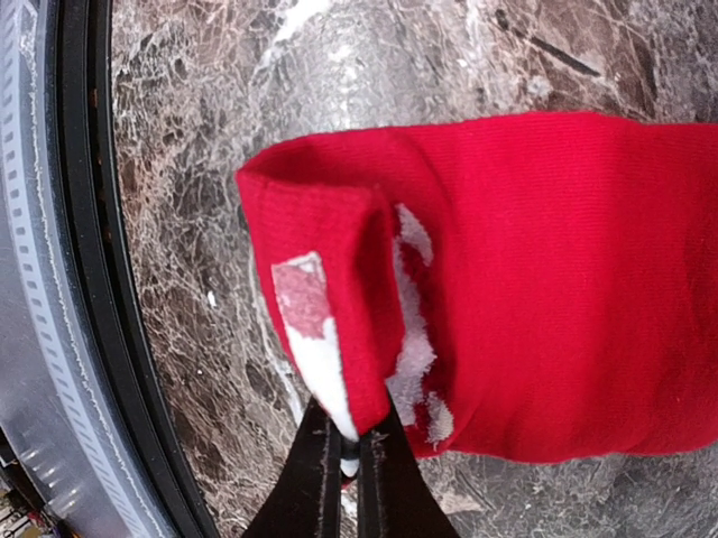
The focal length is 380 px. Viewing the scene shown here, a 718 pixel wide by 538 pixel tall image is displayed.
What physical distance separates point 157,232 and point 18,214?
0.416ft

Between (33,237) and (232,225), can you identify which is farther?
(33,237)

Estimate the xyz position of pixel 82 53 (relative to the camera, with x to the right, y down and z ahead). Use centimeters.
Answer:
(-10.9, -8.9, 11.5)

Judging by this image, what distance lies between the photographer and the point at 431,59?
7.7 centimetres

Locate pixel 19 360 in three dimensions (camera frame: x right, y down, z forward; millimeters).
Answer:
(-263, 72, 224)

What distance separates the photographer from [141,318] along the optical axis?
0.459 ft

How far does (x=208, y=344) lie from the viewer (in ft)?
0.420

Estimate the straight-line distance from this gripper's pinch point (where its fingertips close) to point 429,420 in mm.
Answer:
18

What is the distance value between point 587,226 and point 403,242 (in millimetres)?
34

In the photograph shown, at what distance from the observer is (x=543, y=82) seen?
2.72 inches

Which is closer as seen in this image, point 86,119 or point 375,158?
point 375,158

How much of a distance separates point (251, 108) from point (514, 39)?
69mm

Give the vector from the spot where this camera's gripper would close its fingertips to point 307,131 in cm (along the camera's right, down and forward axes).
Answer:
(-1.1, -6.5, 1.2)

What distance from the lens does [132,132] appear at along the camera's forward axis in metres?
0.115

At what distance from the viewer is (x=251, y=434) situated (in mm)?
134

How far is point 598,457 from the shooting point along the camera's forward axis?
3.42 inches

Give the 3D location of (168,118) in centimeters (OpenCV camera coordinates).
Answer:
(-5.7, -4.9, 10.7)

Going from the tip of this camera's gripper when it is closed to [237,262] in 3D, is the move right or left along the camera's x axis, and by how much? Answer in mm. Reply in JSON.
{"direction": "left", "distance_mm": 34}

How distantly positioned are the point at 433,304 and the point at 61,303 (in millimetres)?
187

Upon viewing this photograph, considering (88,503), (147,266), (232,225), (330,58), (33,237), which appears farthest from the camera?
(88,503)

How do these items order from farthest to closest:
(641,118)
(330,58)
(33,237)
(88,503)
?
1. (88,503)
2. (33,237)
3. (330,58)
4. (641,118)

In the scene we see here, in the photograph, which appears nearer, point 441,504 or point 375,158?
point 375,158

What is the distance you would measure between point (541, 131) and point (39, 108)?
0.663 feet

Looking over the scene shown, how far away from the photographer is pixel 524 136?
0.196 feet

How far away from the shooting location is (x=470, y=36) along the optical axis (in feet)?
0.235

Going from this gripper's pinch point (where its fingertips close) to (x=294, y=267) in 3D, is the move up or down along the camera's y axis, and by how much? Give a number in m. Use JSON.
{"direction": "up", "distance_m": 0.030}

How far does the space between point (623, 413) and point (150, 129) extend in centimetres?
15.3
